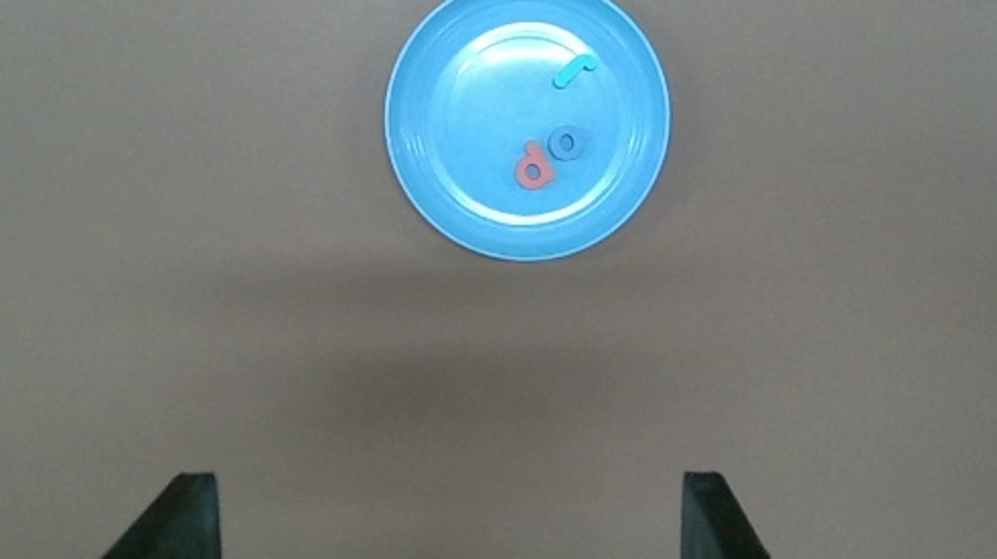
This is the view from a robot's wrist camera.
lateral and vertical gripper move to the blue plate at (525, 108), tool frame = 3 centimeters right / 9 centimeters up
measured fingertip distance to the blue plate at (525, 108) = 42 centimeters
